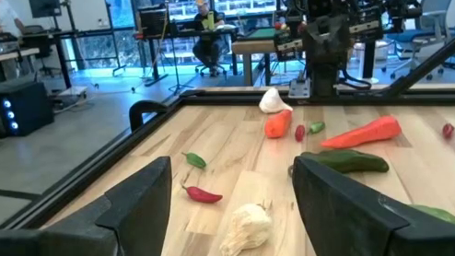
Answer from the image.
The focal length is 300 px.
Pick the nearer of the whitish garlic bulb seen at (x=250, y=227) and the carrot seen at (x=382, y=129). The whitish garlic bulb
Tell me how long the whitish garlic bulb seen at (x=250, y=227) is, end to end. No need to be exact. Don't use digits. Two inches
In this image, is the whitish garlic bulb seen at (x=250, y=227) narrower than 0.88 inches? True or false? False
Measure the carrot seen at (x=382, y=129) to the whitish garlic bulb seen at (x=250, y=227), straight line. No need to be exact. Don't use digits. Thirteen inches
